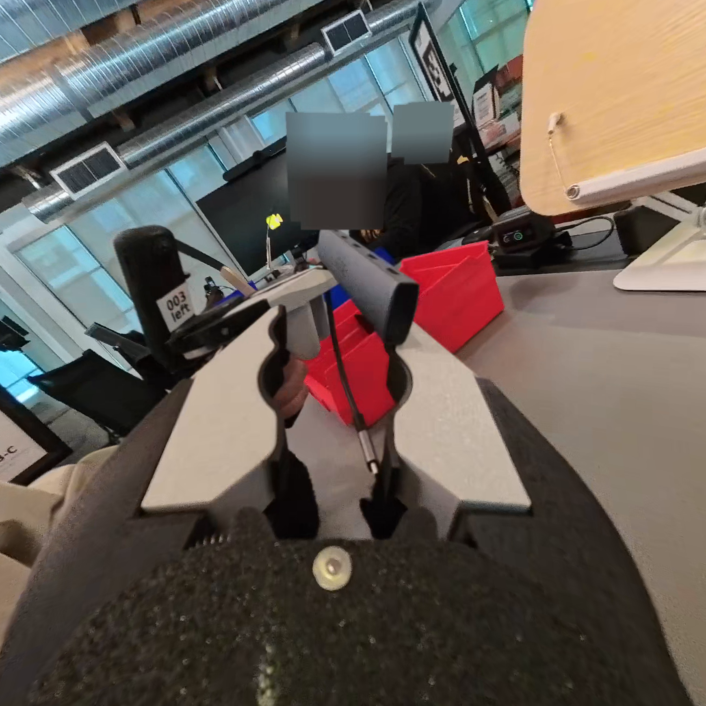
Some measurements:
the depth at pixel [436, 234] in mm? 1344
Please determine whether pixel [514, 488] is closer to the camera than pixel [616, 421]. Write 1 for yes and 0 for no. 1
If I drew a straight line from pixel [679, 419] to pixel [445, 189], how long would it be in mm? 1320
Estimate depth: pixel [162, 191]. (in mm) 4458
